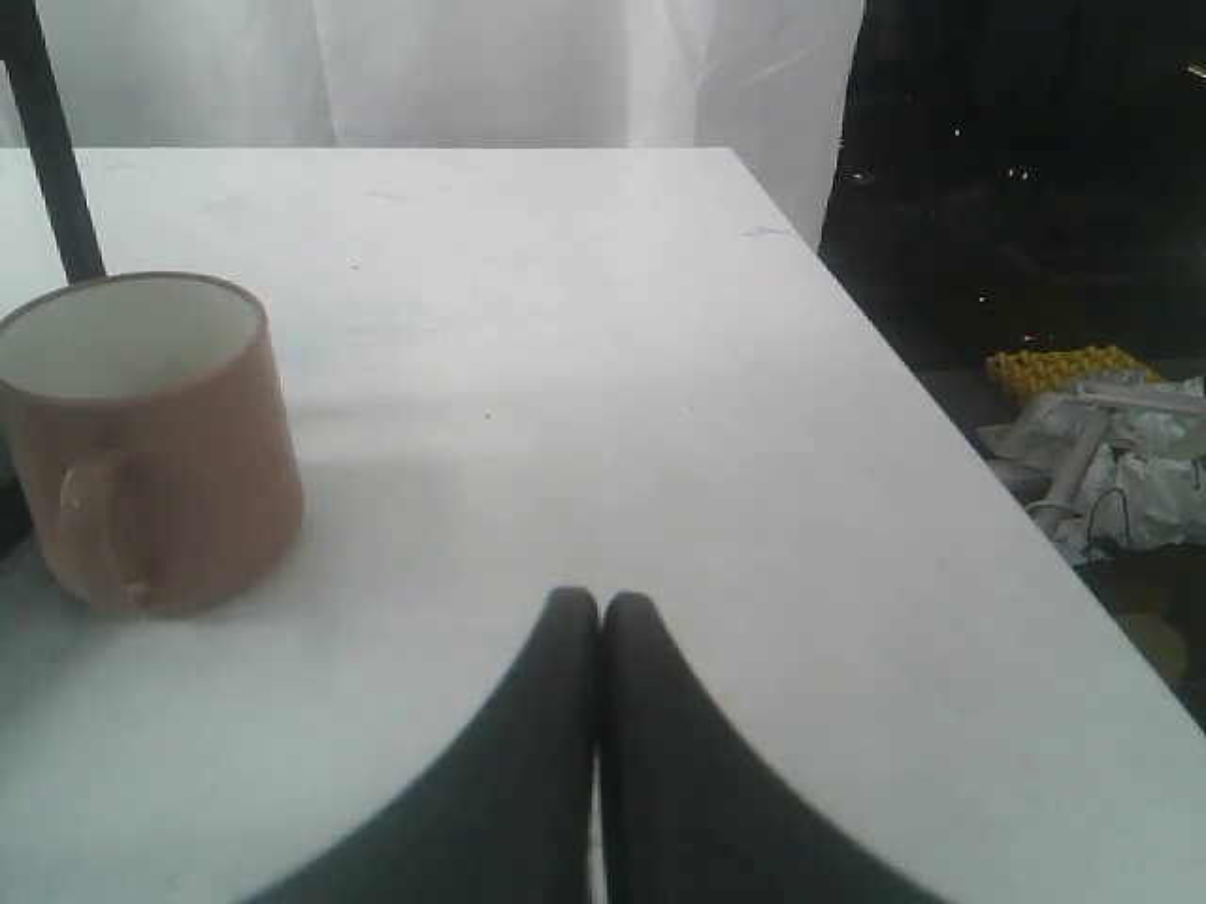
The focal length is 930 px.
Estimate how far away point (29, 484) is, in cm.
30.2
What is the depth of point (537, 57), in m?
0.816
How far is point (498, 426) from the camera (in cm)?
43.7
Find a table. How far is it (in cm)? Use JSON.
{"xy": [620, 339], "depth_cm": 50.9}
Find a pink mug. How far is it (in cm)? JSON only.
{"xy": [155, 439], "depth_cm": 28.5}
